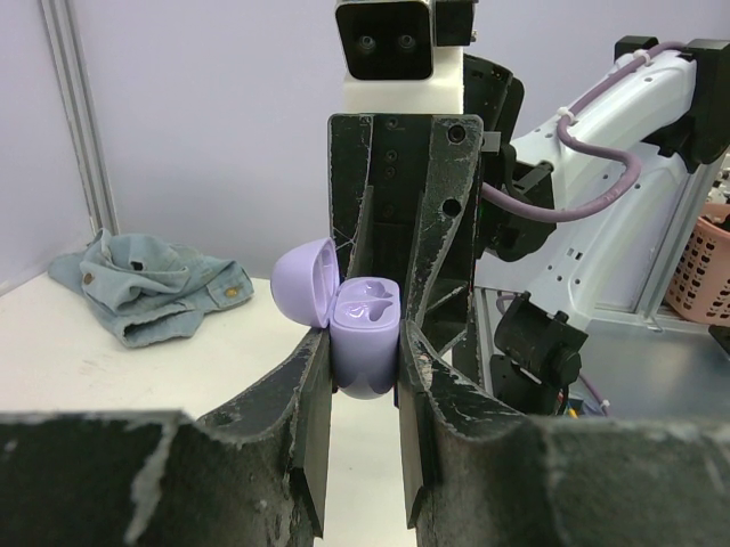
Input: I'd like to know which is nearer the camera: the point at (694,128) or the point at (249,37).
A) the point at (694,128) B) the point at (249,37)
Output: A
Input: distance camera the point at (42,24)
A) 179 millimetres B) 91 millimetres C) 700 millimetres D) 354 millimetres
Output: C
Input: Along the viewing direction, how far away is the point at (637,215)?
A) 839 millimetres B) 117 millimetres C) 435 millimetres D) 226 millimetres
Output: C
